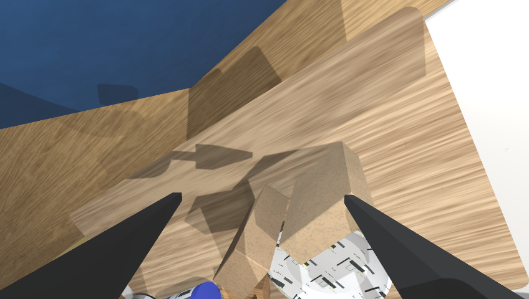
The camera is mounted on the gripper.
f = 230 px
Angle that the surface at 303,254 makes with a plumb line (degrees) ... 90 degrees
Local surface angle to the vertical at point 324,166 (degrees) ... 0 degrees
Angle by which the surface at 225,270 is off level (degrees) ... 0 degrees
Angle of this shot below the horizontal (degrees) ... 64 degrees
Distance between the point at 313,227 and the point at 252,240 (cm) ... 7.0 cm
